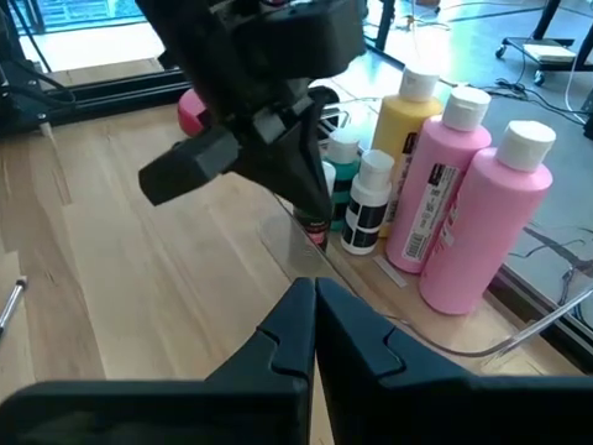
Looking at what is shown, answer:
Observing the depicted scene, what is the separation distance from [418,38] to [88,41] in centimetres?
280.0

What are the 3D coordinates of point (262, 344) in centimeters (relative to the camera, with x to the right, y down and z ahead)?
(-0.6, 2.0, 6.6)

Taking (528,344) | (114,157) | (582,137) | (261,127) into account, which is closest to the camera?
(261,127)

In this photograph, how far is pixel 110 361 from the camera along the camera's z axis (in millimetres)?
285

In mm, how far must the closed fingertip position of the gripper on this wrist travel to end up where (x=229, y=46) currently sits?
164

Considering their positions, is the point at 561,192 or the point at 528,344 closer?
the point at 528,344

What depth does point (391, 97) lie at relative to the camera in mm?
328

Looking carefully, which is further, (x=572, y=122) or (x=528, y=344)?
(x=572, y=122)

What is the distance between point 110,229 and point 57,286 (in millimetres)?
75

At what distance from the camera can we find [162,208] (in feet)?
1.35

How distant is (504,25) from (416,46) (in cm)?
130.1

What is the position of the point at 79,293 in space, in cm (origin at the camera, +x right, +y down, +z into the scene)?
(-18.4, 6.0, 32.6)

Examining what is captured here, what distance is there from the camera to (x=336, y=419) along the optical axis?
0.262 ft

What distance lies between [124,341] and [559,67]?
378.1cm

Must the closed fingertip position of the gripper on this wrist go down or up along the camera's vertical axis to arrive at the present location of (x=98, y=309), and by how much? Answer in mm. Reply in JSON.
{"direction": "down", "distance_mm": 52}

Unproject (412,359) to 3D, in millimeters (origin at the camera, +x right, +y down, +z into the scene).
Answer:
(18, 21, 62)

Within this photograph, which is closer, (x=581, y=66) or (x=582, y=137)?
(x=582, y=137)

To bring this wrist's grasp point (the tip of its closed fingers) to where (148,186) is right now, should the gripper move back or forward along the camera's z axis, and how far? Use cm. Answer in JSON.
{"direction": "forward", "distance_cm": 9.4}

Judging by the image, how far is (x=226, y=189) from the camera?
44.4 cm

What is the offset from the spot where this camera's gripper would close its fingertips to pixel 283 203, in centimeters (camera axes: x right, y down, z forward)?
(-2.1, -4.0, 32.6)

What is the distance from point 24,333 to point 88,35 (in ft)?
11.17

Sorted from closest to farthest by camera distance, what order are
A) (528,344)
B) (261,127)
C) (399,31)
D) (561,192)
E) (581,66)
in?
(261,127) → (528,344) → (561,192) → (581,66) → (399,31)

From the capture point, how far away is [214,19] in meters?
0.21

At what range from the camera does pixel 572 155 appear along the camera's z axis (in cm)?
238.5

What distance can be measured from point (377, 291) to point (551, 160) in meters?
2.46

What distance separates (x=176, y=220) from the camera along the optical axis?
402 millimetres

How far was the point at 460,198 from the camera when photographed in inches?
11.19
